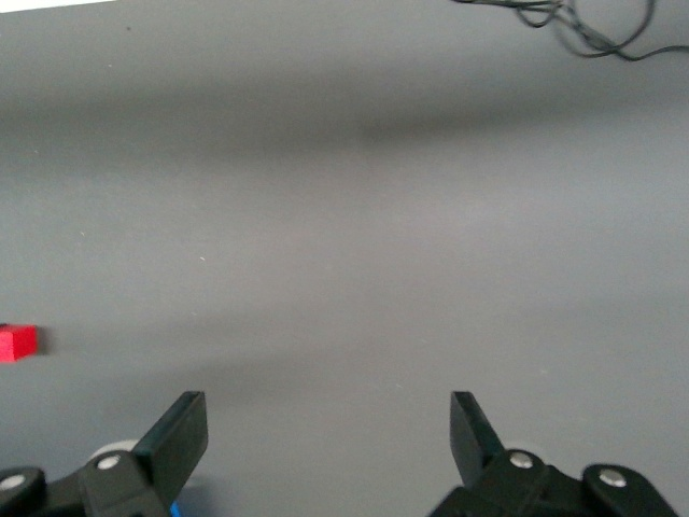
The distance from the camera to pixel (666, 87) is 0.499 meters.
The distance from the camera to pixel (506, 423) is 0.541 meters.
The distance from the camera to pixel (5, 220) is 0.499 meters.
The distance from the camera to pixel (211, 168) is 0.498 meters.
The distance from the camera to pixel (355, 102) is 0.493 meters.
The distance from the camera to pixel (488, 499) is 0.085 meters.
